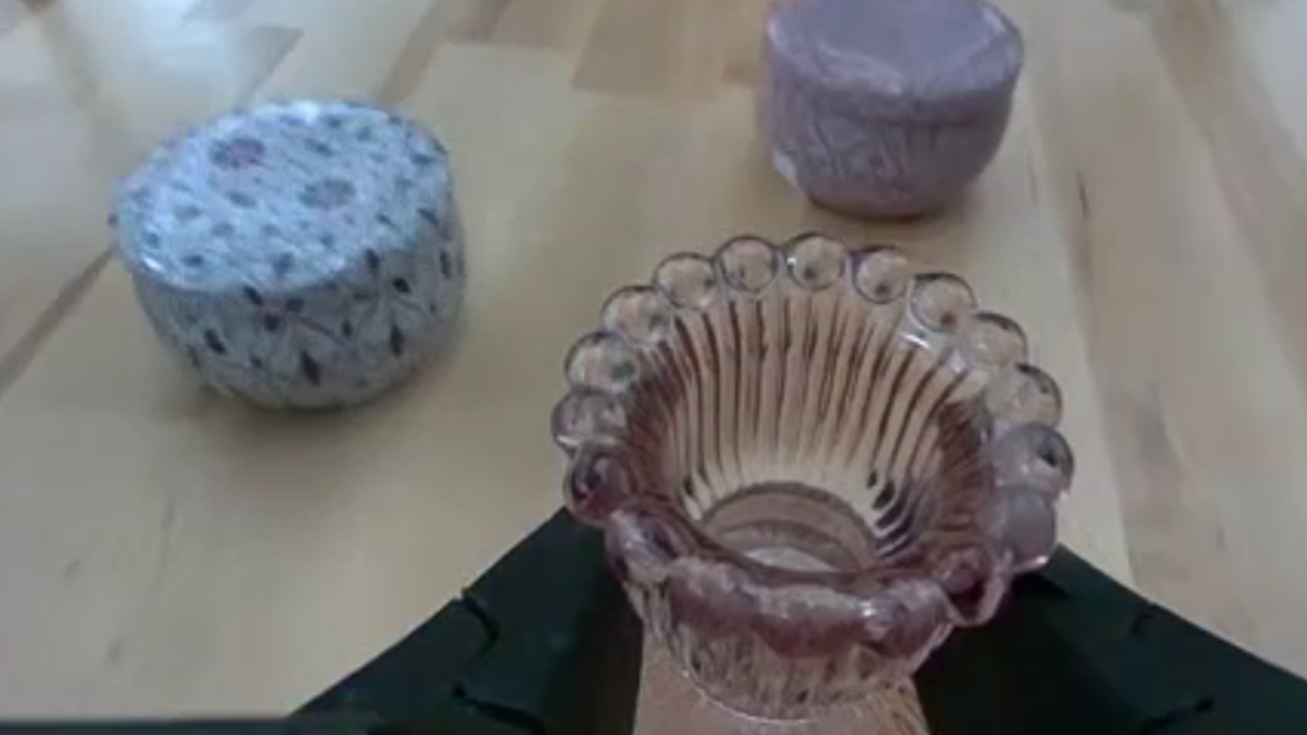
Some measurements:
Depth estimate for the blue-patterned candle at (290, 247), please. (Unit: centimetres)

Roughly 18 centimetres from the viewpoint.

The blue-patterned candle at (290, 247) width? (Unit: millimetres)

Somewhere near 61 millimetres.

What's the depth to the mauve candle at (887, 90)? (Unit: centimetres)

Estimated at 23 centimetres.

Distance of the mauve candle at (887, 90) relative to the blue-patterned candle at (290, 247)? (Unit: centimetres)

About 14 centimetres apart.

